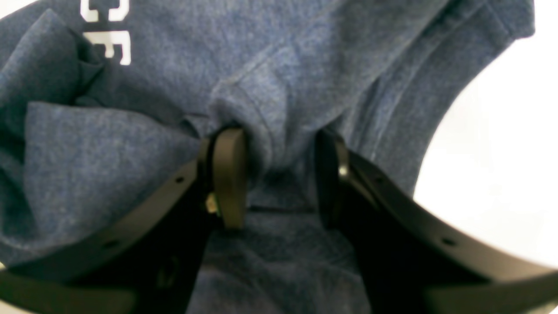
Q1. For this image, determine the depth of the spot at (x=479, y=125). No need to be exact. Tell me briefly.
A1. 0.12 m from the camera.

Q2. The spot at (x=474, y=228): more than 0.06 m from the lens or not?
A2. yes

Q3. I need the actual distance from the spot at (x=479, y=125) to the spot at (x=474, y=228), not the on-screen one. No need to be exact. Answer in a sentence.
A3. I'd say 0.05 m.

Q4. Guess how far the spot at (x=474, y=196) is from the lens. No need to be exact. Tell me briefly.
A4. Somewhere near 0.13 m.

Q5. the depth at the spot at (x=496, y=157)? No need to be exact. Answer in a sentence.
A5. Its depth is about 0.12 m.

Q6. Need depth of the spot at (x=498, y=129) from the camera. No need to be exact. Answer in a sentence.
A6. That's 0.12 m.

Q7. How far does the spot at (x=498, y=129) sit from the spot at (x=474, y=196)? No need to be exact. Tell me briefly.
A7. Best guess: 0.04 m.

